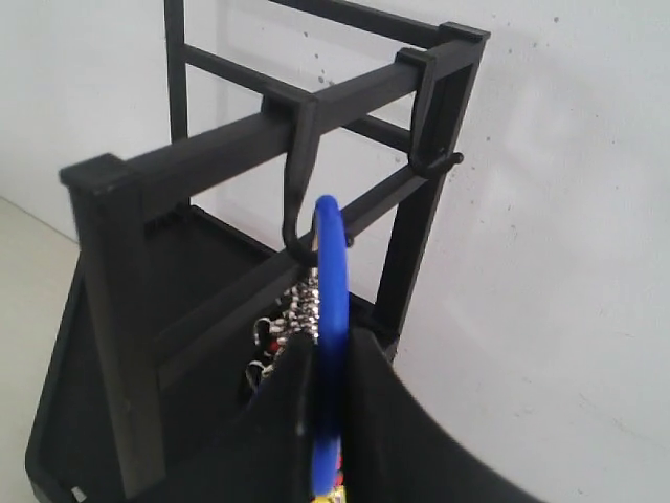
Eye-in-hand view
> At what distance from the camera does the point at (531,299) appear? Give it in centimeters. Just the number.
36.1
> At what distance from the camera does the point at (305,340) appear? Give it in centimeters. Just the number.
11.0
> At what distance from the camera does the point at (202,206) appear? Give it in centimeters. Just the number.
52.4
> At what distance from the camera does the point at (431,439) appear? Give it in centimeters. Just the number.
7.4
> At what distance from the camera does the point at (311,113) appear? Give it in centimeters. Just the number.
15.2
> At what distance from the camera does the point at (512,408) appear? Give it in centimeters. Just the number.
41.2
